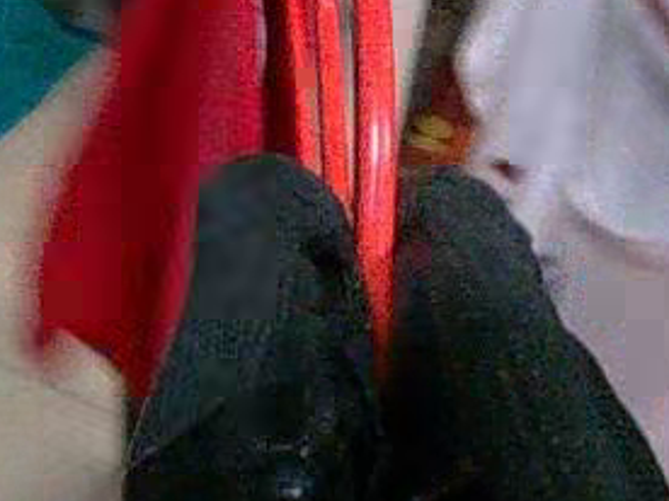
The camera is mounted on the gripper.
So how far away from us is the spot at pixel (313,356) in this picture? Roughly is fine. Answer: Around 7 cm.
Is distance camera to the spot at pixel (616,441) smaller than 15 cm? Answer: yes
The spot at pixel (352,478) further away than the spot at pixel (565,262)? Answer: no
